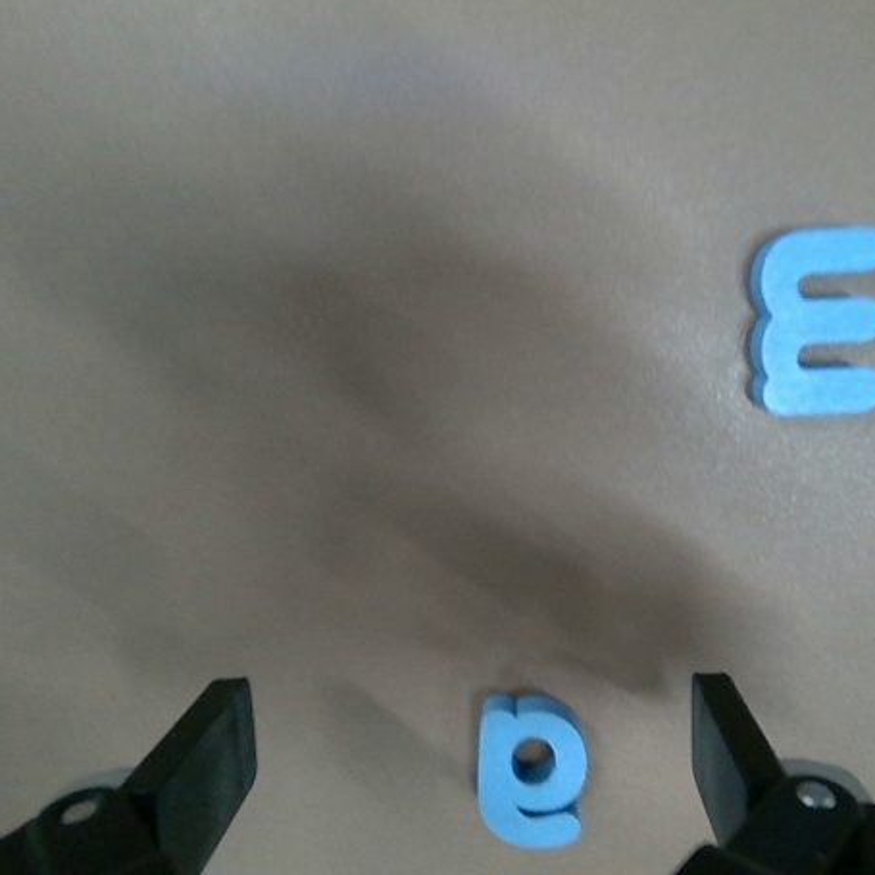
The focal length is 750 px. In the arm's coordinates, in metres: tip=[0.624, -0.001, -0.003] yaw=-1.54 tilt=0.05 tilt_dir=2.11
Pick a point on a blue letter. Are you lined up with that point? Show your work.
Blue letter: at (529, 808)
Going straight down, the gripper lands at: (475, 682)
Error right in the image ≈ 0.012 m
Error up in the image ≈ -0.027 m
Image right, in the arm's axes = (cos(yaw), sin(yaw)) = (cos(-1.54), sin(-1.54)) = (0.031, -1.000)
Image up, in the arm's axes = (-sin(yaw), cos(yaw)) = (1.000, 0.031)
Move = error right × image right + error up × image up = 0.012 × (0.031, -1.000) + (-0.027) × (1.000, 0.031) = (-0.027, -0.013) m
New position = tip + move = (0.624, -0.001) + (-0.027, -0.013) = (0.597, -0.014) m
Length of the move = √((-0.027)² + (-0.013)²) = 0.030 m
Lined up (within 0.02 m)? 0.030 ≥ 0.02, so no
